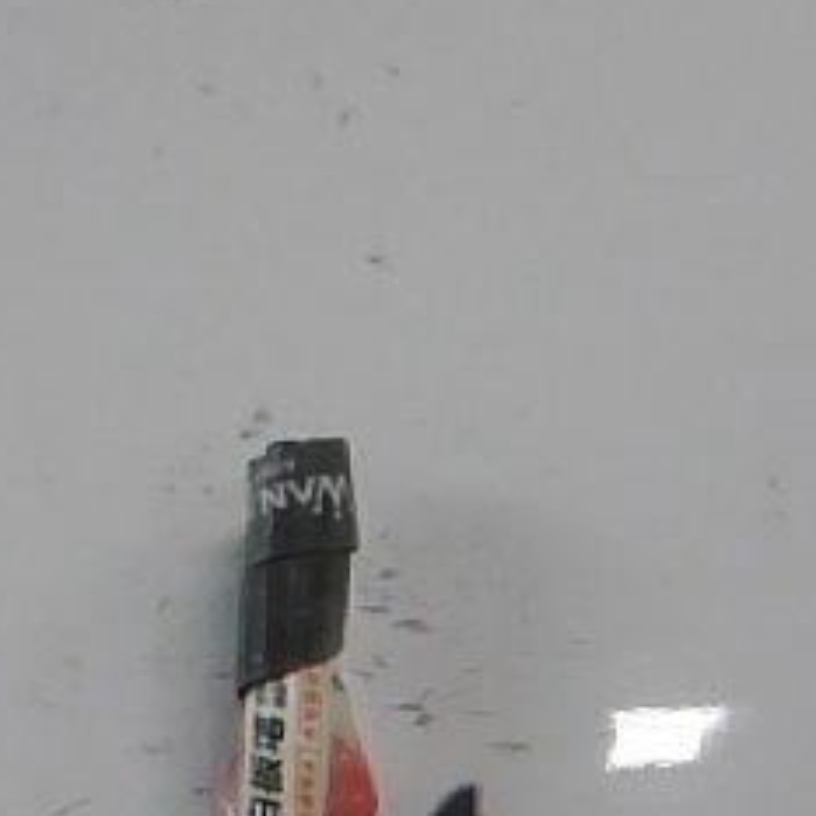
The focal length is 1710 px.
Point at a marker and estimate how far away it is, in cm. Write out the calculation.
Pixel: (302, 523)
Endpoints: (243, 716), (338, 722)
Span in the image = sqrt((338 - 243)^2 + (722 - 716)^2) = 95 px
True span ≈ 1.7 cm
Depth = focal length * true span / span in the image = 1710 * 1.7 / 95 = 30.6 cm
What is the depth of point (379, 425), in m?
0.340
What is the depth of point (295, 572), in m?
0.308
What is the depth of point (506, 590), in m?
0.335
